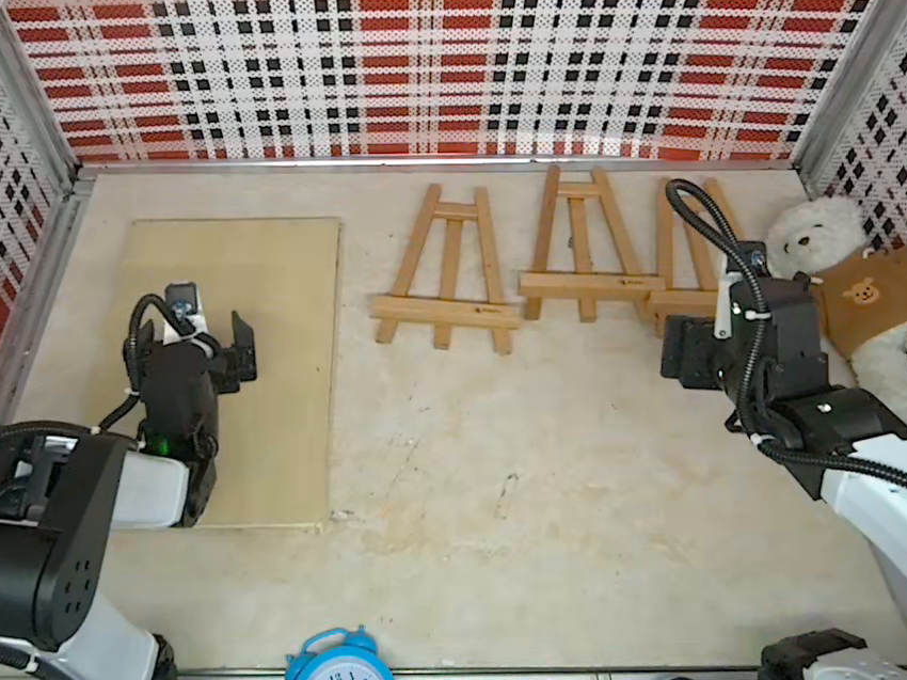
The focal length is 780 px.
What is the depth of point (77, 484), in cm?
49.8
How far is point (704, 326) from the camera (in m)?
0.752
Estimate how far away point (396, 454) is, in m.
0.932
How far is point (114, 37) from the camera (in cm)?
109.4
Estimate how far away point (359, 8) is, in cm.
107.0
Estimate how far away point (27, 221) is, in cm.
117.2
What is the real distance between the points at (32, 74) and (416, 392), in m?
0.716
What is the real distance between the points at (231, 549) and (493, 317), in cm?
41.8
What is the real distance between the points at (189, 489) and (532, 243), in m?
0.613
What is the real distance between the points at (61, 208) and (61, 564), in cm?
88.4
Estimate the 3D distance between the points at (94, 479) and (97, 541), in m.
0.039
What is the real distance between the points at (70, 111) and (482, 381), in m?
0.740
